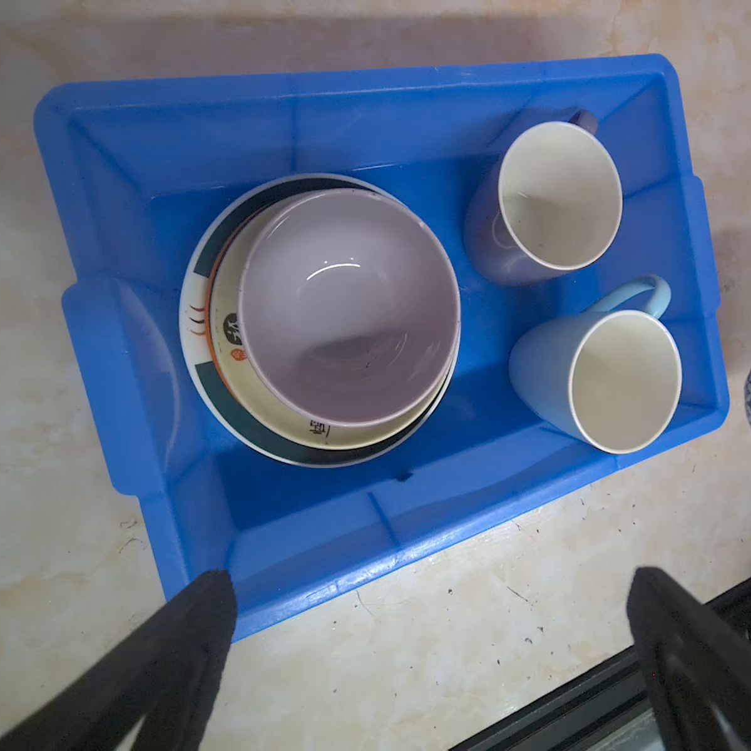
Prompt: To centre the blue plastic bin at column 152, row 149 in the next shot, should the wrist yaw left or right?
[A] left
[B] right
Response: A

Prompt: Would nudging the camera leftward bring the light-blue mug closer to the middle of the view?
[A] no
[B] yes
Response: A

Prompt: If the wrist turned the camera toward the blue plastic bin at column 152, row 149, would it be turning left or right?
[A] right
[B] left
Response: B

